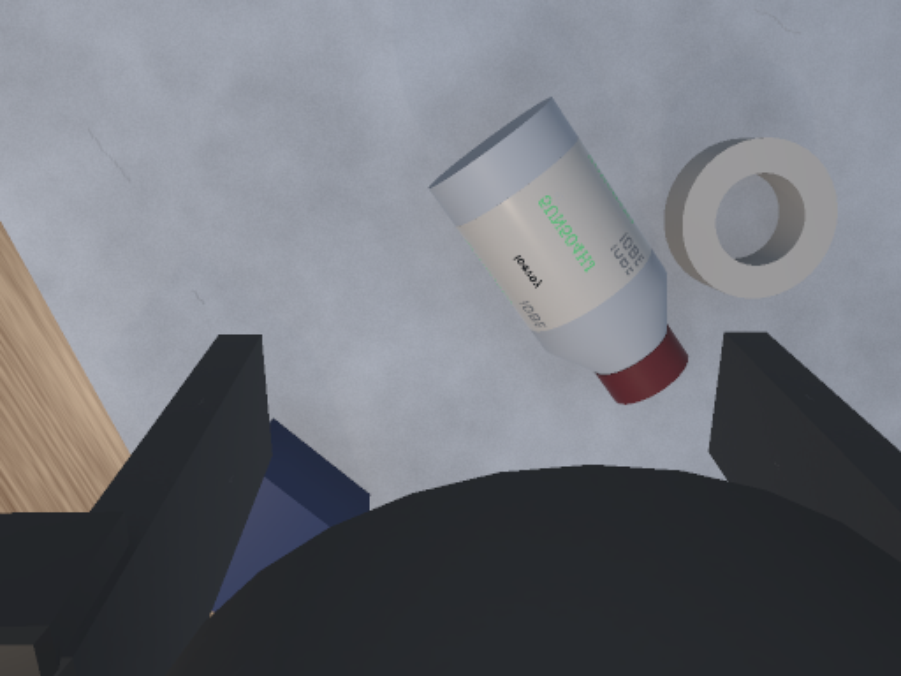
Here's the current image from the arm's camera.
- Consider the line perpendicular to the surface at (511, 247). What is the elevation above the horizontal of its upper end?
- approx. 53 deg
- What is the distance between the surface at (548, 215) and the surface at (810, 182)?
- approx. 10.2 cm
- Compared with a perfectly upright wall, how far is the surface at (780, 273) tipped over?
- approx. 90 deg
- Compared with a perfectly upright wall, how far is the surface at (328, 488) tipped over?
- approx. 0 deg
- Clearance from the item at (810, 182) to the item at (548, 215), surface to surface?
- approx. 1.2 cm
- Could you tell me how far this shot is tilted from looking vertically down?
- approx. 14 deg
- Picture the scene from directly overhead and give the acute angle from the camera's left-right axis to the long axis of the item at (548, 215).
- approx. 54 deg
